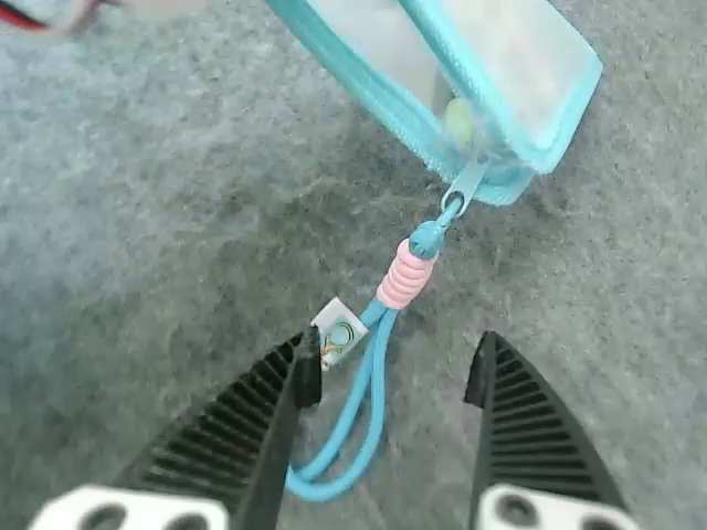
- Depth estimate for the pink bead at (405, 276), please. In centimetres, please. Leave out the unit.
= 19.3
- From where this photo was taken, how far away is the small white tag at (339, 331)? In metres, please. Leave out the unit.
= 0.226
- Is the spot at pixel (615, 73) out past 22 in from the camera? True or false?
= False
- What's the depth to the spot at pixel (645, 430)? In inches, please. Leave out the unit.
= 9.4
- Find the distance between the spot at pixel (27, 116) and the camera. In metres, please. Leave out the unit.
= 0.236
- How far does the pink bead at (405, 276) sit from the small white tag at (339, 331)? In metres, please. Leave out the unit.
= 0.050
